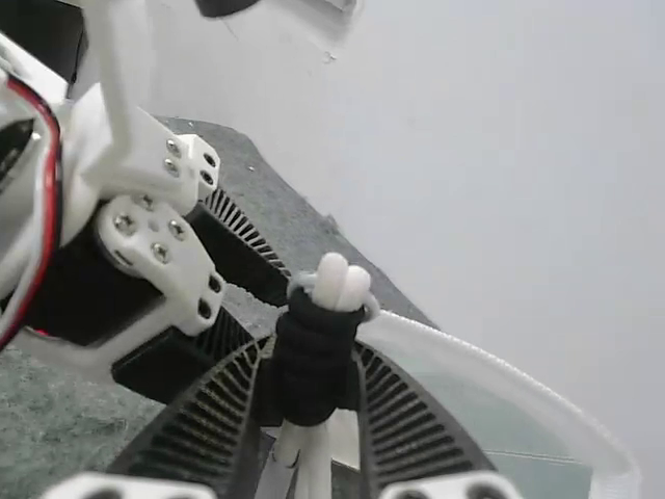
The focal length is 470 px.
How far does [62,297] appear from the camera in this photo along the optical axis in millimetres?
109

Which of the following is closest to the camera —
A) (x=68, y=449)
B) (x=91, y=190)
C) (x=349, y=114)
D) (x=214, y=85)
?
(x=91, y=190)

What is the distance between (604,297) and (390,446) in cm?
41.0

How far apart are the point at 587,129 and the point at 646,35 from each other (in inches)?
3.45

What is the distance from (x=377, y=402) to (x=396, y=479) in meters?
0.02

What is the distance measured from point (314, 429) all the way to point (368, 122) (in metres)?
0.49

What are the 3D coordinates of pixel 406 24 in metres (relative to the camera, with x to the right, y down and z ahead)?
(0.074, -0.257, 0.537)

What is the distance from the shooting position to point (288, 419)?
12.0cm

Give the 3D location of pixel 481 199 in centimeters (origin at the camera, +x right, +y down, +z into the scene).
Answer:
(14.5, -5.3, 48.9)

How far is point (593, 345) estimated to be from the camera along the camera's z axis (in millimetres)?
435

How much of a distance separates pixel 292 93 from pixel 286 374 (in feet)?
1.93

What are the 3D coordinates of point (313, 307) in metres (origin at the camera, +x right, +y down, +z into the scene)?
(-0.007, 0.014, 0.114)

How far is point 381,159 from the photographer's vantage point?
0.56m

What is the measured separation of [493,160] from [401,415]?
0.43 m

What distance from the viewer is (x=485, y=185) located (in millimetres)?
484

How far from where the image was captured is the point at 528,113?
1.490 ft

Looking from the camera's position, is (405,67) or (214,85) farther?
(214,85)

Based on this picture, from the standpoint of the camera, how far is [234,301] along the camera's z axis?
39.2 cm

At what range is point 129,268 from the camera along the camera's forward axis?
0.11 metres

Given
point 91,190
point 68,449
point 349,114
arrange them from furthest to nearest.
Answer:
point 349,114 > point 68,449 > point 91,190

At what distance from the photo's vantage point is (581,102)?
0.43m

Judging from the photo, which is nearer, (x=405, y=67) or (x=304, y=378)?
(x=304, y=378)

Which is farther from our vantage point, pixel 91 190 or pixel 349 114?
pixel 349 114
